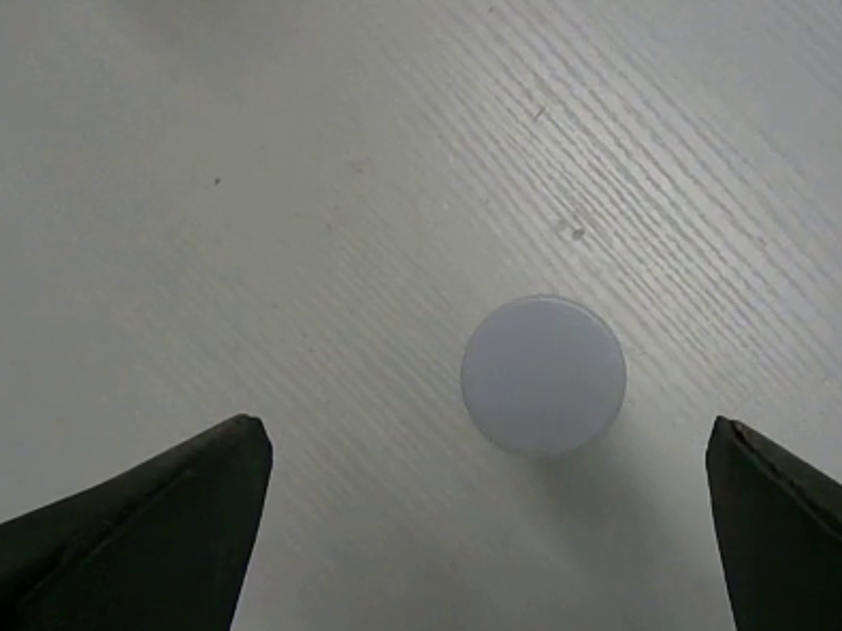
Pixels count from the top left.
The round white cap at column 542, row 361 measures 30 mm across.
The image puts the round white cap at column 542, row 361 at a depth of 151 mm.
